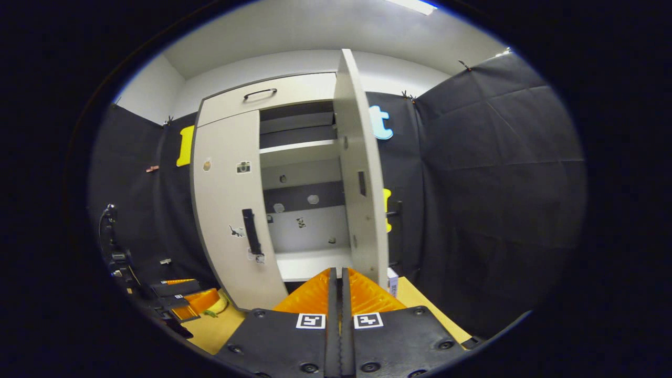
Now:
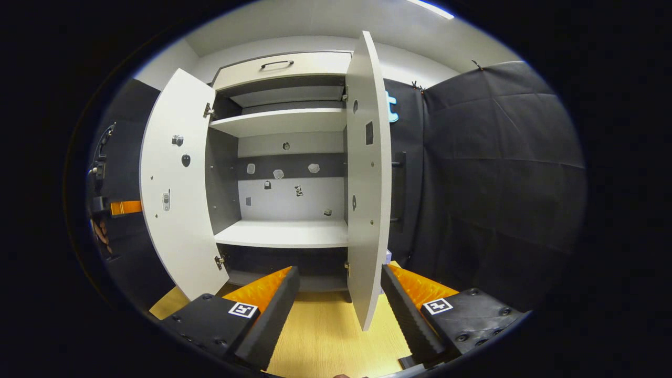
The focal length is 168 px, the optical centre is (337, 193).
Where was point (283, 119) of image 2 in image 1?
[275, 155]
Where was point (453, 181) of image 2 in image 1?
[454, 193]
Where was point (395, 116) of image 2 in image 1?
[389, 133]
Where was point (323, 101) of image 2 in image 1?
[314, 128]
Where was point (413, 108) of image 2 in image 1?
[407, 121]
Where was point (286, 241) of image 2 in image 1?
[294, 275]
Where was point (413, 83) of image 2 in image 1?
[403, 93]
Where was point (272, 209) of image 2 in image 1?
[277, 241]
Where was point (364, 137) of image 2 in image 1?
[357, 188]
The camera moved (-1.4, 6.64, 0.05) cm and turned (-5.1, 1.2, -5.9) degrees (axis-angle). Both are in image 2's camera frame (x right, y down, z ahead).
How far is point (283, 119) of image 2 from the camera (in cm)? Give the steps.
In image 1: (275, 155)
Lens distortion: too large to triangulate
Depth ≈ 45.2 cm
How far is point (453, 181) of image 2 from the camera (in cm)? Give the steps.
In image 1: (454, 193)
Lens distortion: too large to triangulate
Depth ≈ 71.8 cm
